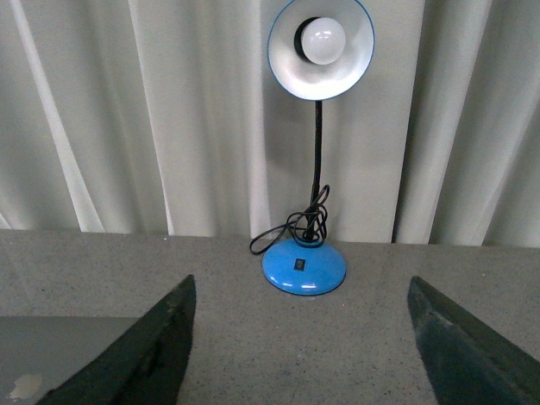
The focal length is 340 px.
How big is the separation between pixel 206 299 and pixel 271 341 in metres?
0.124

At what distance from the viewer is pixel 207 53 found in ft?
1.723

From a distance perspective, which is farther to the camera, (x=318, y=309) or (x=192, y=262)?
(x=192, y=262)

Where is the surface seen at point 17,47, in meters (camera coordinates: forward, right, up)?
(0.522, -0.386, 0.237)

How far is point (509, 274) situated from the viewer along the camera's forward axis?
0.575 metres

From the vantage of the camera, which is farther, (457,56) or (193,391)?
(457,56)

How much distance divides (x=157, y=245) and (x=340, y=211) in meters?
0.345

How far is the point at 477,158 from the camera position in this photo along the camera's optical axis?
576 millimetres

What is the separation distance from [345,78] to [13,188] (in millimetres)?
638

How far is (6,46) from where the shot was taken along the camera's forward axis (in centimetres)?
52.3

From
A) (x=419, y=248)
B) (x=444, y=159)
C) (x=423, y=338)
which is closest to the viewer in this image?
(x=423, y=338)

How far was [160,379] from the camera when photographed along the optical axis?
3.01 inches

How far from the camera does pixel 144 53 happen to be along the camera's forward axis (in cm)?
49.0

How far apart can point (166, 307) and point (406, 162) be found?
0.576 m

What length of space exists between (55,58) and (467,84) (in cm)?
60.0

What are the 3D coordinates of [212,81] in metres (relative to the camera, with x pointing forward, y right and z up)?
(0.548, -0.092, 0.193)

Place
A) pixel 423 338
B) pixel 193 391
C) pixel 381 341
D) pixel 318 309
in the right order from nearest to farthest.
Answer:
pixel 423 338 < pixel 193 391 < pixel 381 341 < pixel 318 309

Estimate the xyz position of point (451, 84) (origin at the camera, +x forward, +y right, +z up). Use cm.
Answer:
(49.6, 26.2, 17.0)

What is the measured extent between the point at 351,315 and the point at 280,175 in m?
0.258

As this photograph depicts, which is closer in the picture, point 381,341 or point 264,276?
point 381,341

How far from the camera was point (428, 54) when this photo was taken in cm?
50.4

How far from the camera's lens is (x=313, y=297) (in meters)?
0.524

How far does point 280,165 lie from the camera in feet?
1.951
